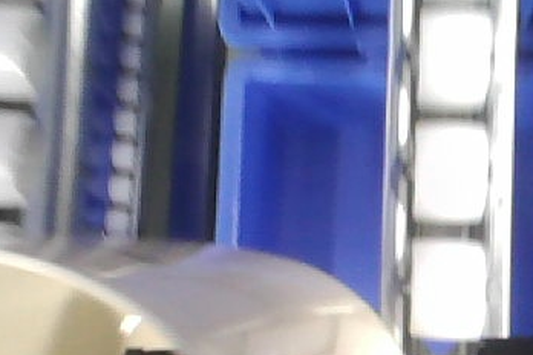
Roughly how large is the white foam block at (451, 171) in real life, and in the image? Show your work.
True span: about 3.1 cm
Opposite edges: (450, 223), (453, 122)
Apparent span = sqrt((453 - 450)^2 + (223 - 122)^2) = 101 px
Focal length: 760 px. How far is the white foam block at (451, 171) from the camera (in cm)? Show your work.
Depth = focal length * true span / apparent span = 760 * 3.1 / 101 = 23.3 cm
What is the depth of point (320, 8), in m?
0.592
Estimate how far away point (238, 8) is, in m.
0.612
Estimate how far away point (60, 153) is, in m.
0.253
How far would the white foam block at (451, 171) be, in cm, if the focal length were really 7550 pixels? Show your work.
Depth = focal length * true span / apparent span = 7550 * 3.1 / 101 = 231.7 cm
